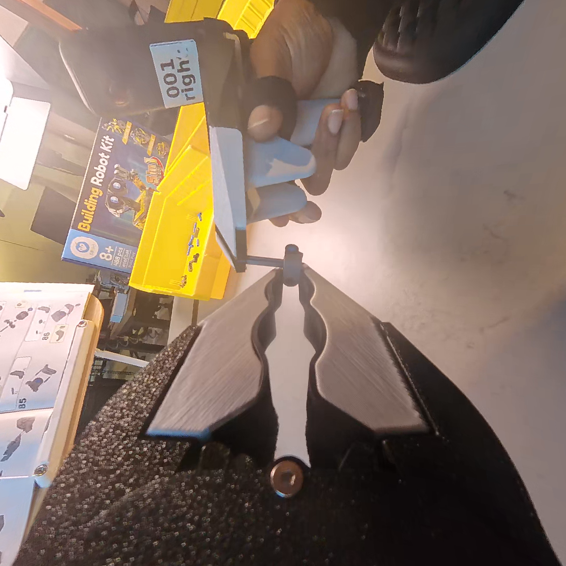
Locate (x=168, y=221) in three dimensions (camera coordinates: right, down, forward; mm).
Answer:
(-252, -136, 652)

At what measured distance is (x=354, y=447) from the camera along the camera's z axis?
0.195 feet

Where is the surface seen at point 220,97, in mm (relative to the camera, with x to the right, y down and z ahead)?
(-30, -92, 147)

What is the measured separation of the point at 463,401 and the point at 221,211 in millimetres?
128

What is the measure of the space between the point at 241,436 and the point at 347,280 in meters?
0.186

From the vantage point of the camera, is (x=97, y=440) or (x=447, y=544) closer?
(x=447, y=544)

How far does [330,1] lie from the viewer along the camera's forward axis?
0.624 ft

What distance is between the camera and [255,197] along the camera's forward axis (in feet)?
0.616

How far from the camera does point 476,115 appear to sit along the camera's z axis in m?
0.182

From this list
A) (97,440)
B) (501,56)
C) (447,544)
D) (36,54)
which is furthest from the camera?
(36,54)

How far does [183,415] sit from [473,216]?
184 mm

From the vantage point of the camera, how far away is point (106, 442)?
0.061 metres

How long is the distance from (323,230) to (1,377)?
0.454 meters

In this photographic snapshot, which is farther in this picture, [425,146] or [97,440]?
[425,146]

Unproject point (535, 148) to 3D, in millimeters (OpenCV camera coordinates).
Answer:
(136, -72, 149)

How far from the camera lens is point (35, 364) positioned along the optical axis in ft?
1.294

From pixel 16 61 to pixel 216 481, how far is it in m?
0.769

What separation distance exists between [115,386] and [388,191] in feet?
7.632

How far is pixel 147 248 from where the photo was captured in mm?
632

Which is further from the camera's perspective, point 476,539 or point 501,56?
point 501,56

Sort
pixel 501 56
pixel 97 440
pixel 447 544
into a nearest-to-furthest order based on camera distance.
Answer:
1. pixel 447 544
2. pixel 97 440
3. pixel 501 56

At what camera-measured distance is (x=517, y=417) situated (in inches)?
4.86

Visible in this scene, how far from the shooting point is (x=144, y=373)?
7.7 centimetres
